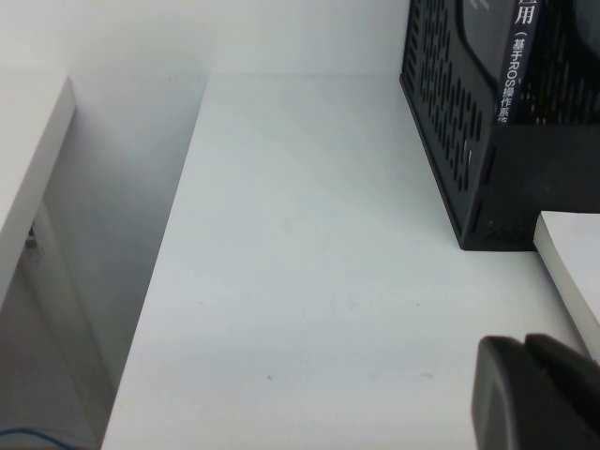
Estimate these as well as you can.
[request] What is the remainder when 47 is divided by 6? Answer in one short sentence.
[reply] The remainder is 5.
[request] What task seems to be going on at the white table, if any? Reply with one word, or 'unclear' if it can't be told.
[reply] Unclear
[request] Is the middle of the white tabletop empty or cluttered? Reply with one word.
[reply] Empty
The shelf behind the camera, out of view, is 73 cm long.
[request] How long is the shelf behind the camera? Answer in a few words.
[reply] 73 cm long
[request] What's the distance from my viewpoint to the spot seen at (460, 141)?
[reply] 0.401m
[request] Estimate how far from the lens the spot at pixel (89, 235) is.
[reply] 0.743m
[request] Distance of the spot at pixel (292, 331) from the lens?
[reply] 0.334m
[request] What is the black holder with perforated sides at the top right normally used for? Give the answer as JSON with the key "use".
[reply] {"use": "holding books or documents upright"}
